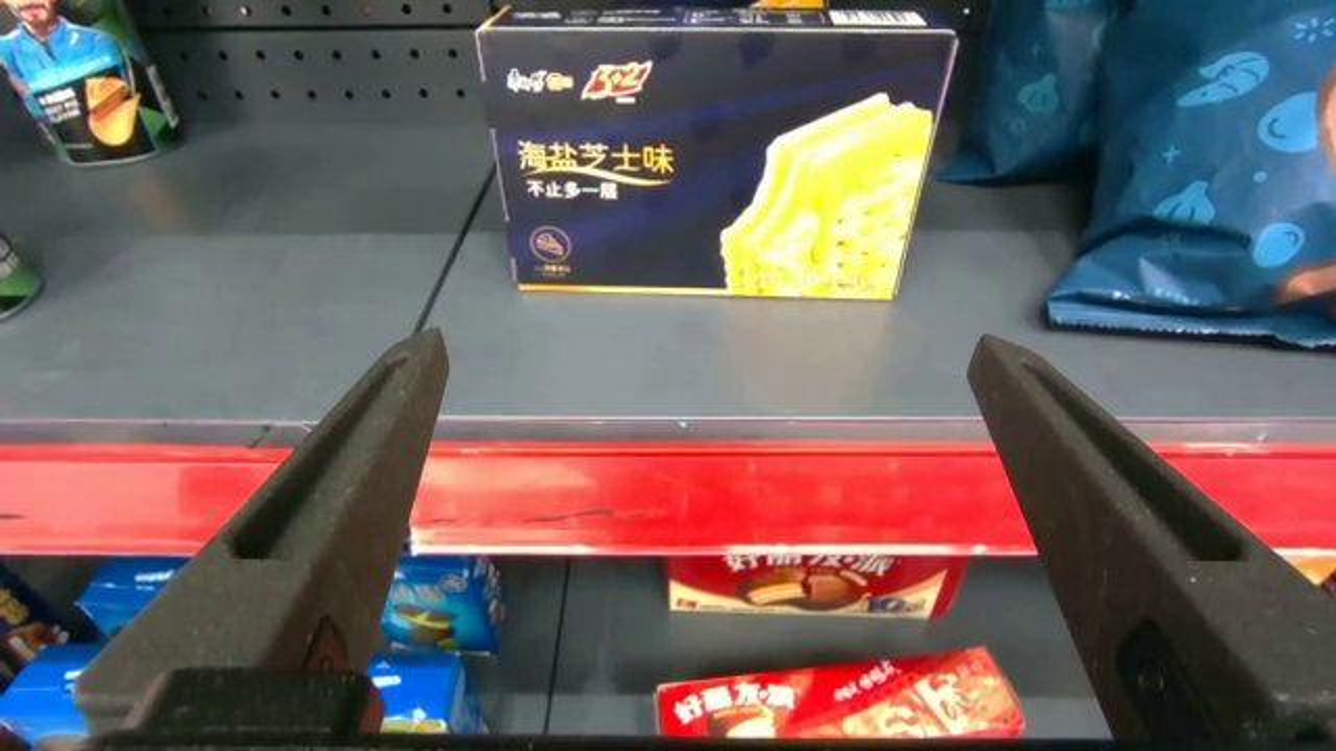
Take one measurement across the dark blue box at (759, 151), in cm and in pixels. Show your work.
True size ≈ 18.2 cm
Opposite edges: (494, 144), (930, 157)
Size in pixels = √((930 - 494)² + (157 - 144)²) = 436 px
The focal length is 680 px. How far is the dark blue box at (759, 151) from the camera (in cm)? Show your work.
Depth = focal length · true size / size in pixels = 680 · 18.2 / 436 = 28.4 cm
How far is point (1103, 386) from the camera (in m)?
0.262
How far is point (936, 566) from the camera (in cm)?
60.3
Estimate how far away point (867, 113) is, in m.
0.274
